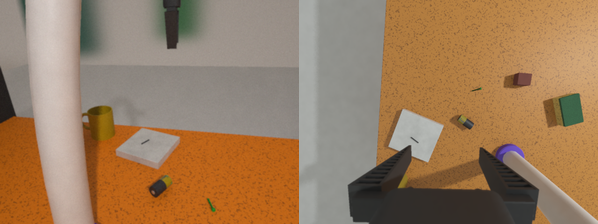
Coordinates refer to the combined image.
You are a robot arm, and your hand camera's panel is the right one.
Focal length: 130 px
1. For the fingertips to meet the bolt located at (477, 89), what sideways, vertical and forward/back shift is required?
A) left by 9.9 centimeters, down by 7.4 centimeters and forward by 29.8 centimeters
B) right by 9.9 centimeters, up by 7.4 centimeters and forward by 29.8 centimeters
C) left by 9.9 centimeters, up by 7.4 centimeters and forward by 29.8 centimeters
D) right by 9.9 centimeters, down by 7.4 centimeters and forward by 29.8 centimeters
B
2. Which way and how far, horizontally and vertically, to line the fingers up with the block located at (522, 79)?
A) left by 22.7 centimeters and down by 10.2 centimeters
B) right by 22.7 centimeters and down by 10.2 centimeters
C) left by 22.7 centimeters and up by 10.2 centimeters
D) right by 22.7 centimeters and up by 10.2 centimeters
D
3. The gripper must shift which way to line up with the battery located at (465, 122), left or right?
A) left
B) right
B
